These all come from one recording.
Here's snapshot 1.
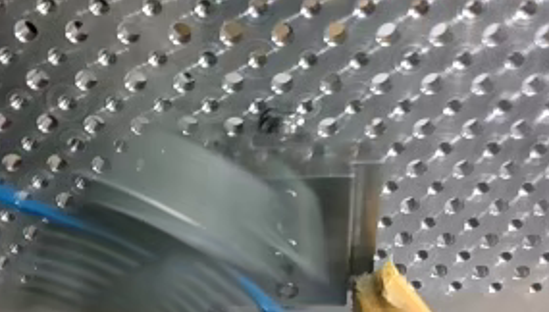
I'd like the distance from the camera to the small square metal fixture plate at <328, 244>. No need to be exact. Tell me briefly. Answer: Somewhere near 28 cm.
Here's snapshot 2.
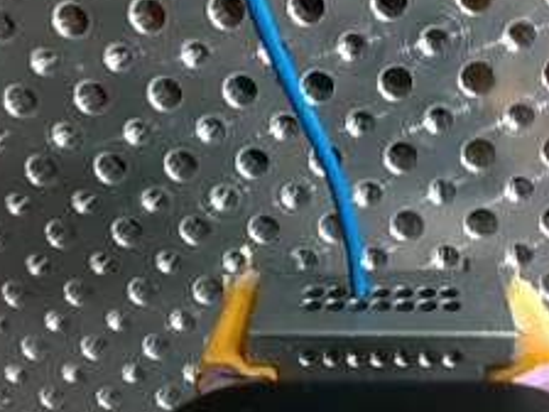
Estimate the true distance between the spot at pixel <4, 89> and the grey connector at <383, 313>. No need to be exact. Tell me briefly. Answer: About 13 cm.
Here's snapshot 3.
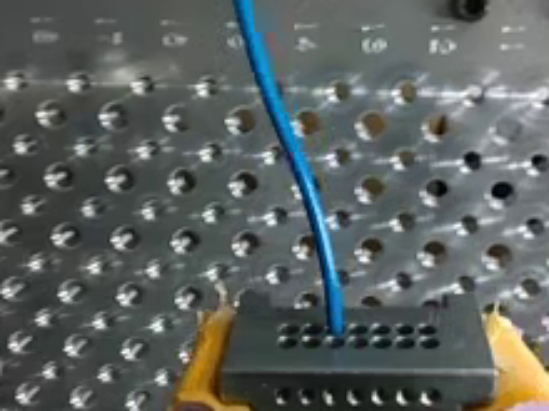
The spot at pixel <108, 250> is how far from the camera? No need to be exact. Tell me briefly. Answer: The spot at pixel <108, 250> sits about 25 cm away.
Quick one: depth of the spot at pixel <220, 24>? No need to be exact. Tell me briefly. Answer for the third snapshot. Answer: Close to 23 cm.
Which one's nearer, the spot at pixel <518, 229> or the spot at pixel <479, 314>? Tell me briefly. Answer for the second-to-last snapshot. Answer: It's the spot at pixel <479, 314>.
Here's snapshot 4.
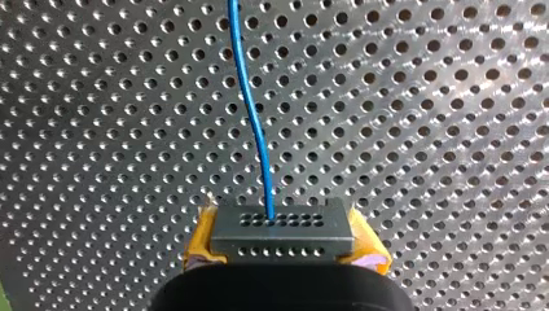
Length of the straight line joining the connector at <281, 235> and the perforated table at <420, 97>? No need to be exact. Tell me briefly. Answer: roughly 19 cm
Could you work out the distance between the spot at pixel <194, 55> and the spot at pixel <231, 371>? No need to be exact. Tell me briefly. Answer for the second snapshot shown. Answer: ~10 cm
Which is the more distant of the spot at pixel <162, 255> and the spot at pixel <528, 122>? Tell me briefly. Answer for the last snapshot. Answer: The spot at pixel <162, 255> lies farther out.
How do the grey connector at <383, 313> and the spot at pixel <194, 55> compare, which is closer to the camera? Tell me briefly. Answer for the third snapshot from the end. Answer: The grey connector at <383, 313>, it seems.
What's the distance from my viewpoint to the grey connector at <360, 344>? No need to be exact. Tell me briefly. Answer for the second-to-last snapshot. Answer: It's about 12 cm away.
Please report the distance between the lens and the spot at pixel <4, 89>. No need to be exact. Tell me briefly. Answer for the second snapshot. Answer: Roughly 21 cm.
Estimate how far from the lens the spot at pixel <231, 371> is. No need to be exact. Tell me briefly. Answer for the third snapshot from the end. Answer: Somewhere near 12 cm.
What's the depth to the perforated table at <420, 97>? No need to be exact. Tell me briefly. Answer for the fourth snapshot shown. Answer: It's roughly 27 cm from the lens.
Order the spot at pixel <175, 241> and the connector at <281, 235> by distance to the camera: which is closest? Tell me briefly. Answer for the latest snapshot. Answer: The connector at <281, 235> is closer to the camera.
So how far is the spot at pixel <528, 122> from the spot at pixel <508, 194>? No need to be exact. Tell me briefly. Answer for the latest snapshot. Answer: About 6 cm apart.
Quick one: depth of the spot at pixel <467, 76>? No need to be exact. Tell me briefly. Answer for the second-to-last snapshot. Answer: Maybe 22 cm.
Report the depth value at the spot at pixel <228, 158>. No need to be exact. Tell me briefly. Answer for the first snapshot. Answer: About 26 cm from the camera.
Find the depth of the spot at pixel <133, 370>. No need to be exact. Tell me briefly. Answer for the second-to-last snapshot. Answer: The depth is 26 cm.
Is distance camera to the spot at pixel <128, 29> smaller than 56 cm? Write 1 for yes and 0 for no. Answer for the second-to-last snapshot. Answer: 1
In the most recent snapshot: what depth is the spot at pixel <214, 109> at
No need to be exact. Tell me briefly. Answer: Close to 30 cm.
